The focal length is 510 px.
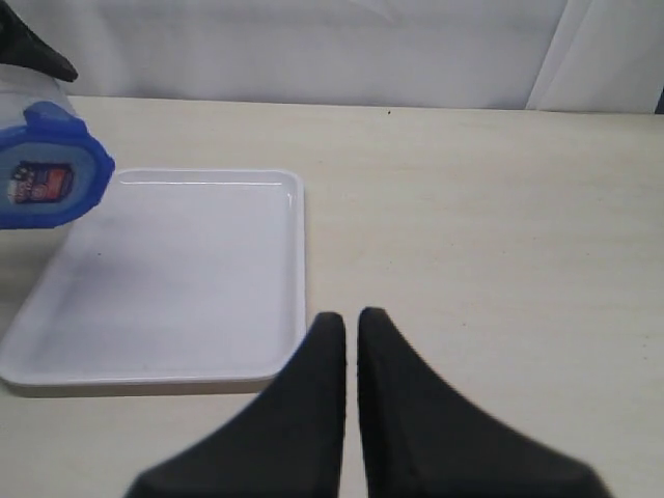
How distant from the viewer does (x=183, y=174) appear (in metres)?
0.515

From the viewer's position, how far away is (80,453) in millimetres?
285

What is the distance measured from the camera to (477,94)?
70.1 centimetres

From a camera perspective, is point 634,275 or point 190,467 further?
point 634,275

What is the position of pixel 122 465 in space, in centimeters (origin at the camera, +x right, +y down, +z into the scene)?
(-11.4, 13.1, 28.2)

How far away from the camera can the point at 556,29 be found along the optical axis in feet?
2.118

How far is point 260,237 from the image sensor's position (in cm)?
45.3

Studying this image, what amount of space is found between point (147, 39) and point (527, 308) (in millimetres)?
554

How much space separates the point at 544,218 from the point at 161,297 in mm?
362

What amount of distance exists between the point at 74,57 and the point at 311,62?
309 mm

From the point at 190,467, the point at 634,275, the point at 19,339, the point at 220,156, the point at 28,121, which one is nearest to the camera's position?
the point at 190,467

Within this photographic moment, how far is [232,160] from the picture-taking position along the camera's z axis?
0.561 meters

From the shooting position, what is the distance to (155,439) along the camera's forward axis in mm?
295

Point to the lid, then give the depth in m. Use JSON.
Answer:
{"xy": [47, 171], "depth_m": 0.281}

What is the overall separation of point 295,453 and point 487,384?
31.1 cm

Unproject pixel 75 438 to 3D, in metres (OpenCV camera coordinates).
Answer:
(-0.145, 0.121, 0.292)

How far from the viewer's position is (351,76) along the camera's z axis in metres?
0.687

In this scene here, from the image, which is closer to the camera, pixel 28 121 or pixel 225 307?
pixel 28 121
